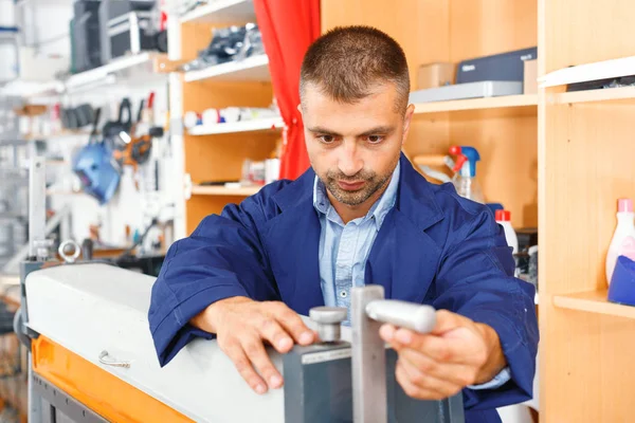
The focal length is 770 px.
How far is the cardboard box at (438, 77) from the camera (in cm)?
239.5
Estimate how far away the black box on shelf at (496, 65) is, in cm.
216.0
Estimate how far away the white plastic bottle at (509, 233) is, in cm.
211.7
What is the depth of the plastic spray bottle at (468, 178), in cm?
235.2
